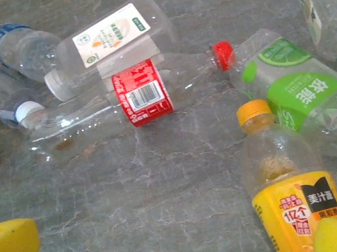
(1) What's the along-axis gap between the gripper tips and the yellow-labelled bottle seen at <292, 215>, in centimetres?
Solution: ~7.2cm.
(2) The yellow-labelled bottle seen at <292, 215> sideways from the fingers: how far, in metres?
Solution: Right by 0.079m.
